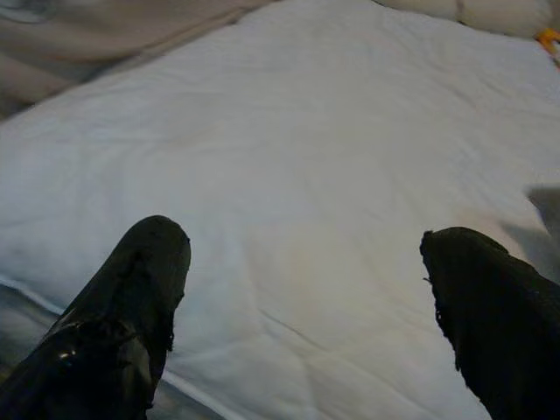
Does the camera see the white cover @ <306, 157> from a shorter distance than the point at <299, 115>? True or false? True
